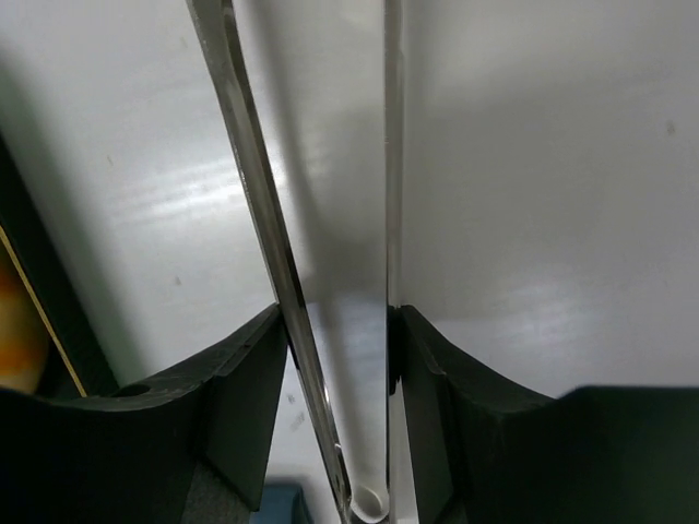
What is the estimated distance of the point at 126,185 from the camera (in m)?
0.147

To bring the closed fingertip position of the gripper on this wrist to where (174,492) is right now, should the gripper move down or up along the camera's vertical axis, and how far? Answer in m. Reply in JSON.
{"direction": "down", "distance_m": 0.017}

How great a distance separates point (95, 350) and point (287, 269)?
8.9 centimetres

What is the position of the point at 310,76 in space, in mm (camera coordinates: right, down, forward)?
(-15, -54, 128)

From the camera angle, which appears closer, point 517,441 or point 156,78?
point 517,441

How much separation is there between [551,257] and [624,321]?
0.116 ft

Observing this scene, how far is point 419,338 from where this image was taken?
0.355 ft

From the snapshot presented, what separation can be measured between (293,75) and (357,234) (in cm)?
5.3

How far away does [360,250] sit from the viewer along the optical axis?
5.73 inches

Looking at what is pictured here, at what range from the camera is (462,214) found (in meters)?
0.137

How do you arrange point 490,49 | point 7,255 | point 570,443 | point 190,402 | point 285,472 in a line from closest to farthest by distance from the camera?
point 570,443
point 190,402
point 490,49
point 7,255
point 285,472

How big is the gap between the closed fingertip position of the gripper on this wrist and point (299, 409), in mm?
52

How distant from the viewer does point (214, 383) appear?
0.080m

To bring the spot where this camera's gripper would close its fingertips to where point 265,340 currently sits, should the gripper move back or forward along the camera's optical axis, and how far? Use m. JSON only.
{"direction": "back", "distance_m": 0.035}

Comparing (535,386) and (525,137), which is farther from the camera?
(535,386)

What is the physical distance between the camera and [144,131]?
0.140 metres

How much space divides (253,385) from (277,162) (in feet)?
0.234

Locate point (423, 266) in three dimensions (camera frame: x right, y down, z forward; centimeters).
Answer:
(2.2, 0.3, 14.5)

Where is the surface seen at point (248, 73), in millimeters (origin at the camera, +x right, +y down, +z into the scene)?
(-34, -56, 129)

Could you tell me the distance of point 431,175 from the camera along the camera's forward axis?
13.4 centimetres

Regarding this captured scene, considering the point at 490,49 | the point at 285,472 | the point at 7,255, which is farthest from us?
the point at 285,472

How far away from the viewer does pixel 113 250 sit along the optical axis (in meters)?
0.157

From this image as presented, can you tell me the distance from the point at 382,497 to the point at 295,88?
0.168 meters

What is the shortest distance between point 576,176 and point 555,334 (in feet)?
0.180

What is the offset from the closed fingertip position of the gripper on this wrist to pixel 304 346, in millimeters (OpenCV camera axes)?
(-14, 13, 6)

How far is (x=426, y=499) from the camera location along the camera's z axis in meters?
0.088
